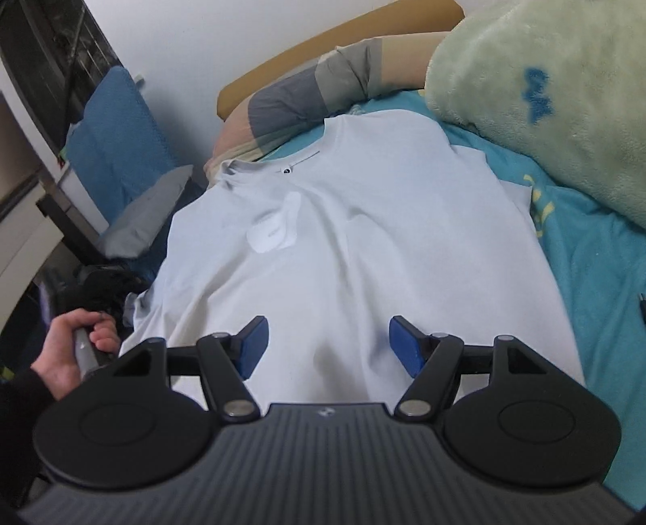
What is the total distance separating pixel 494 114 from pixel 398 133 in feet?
0.345

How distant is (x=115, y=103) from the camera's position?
30.24 inches

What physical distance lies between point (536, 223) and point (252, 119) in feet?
1.743

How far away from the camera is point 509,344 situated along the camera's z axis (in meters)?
0.077

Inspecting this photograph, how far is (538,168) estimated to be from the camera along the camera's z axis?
229 mm

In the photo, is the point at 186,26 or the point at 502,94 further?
the point at 186,26

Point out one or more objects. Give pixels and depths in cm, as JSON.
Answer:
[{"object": "headboard", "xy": [323, 45], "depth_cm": 70.3}]

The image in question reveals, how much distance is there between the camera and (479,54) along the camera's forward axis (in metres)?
0.220

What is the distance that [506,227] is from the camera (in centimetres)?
15.7

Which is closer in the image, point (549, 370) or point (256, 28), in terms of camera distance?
point (549, 370)

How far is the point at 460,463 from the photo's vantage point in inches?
1.62

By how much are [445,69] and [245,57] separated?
0.803 metres

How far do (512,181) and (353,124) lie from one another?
21.1 centimetres

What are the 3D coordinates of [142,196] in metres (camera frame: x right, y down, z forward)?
(-0.669, -0.205, 0.916)

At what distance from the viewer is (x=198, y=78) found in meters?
0.864

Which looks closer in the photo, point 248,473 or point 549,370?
point 248,473

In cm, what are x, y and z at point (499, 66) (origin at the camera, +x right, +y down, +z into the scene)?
(16.1, -17.6, 20.5)

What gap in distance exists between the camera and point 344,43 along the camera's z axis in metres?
0.680
